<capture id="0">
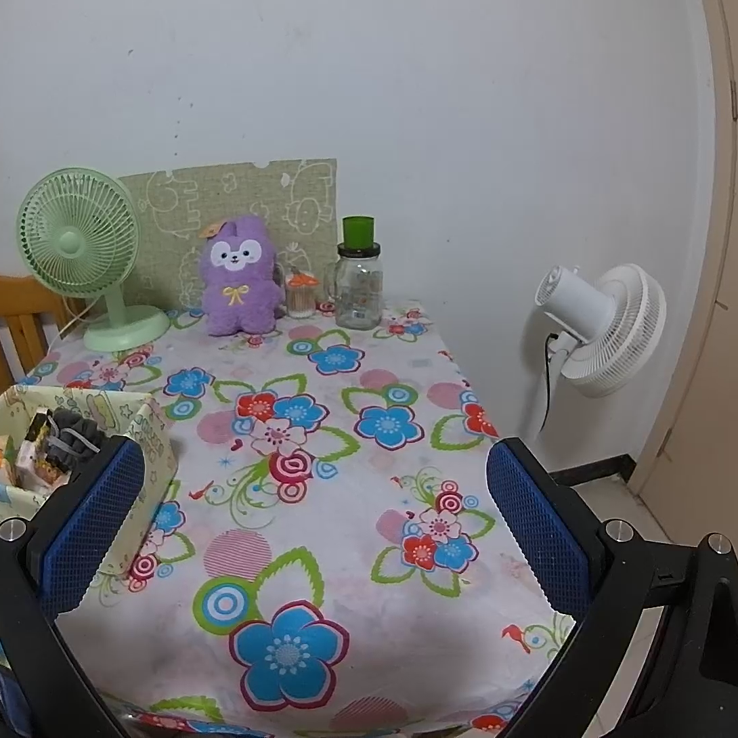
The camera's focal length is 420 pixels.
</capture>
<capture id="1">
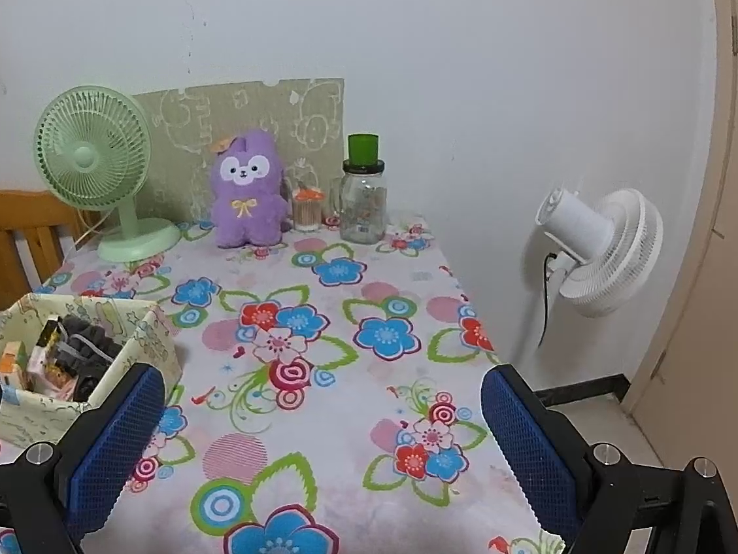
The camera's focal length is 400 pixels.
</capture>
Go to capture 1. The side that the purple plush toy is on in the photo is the left.
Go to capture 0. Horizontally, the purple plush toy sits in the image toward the left.
